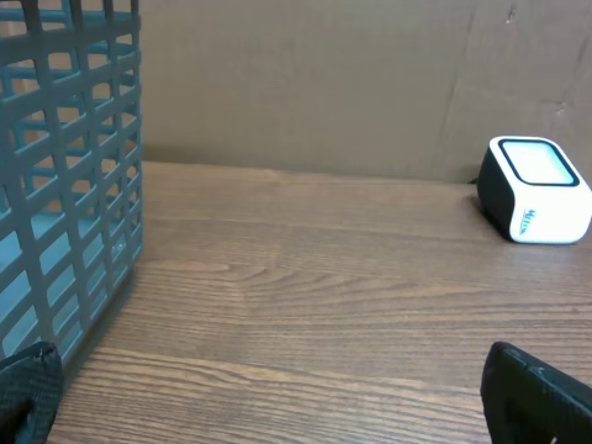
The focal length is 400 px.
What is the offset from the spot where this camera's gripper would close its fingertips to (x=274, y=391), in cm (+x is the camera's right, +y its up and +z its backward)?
(-0.8, -8.6, -18.8)

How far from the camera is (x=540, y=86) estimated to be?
55.8 centimetres

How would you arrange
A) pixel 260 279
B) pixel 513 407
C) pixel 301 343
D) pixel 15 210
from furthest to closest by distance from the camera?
pixel 260 279, pixel 301 343, pixel 15 210, pixel 513 407

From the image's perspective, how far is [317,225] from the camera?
48.8 cm

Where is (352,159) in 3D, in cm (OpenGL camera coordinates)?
(8.4, 9.6, -62.6)

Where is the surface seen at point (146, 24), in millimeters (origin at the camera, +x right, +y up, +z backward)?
(-211, 279, -546)

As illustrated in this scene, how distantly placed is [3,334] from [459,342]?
0.320 meters

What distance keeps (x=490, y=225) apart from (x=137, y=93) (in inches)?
17.29

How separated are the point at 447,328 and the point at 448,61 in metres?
0.370

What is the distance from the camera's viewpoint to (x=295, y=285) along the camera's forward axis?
0.387 meters

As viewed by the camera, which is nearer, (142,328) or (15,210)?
(15,210)

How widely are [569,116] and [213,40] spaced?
50.1cm

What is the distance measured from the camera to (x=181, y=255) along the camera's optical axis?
415 millimetres

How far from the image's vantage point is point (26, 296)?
17.7 cm

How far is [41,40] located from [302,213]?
0.370m

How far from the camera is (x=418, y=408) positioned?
28.2 centimetres

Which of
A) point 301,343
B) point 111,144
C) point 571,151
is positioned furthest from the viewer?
point 571,151

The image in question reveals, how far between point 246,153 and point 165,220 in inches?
8.03

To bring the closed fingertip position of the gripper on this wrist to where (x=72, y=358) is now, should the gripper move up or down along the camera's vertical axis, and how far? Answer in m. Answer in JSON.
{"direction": "down", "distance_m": 0.057}

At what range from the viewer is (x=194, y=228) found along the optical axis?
1.520ft

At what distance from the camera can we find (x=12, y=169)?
15.3 centimetres

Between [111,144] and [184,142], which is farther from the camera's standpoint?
[184,142]

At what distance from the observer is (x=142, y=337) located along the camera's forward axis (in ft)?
1.029

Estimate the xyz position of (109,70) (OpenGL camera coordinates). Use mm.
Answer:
(-109, 88, -226)

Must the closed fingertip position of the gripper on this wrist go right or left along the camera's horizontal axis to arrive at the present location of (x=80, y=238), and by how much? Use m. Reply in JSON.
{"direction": "left", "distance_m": 0.113}

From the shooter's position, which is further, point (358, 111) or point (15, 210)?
point (358, 111)

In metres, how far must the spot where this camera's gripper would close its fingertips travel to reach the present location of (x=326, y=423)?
0.200
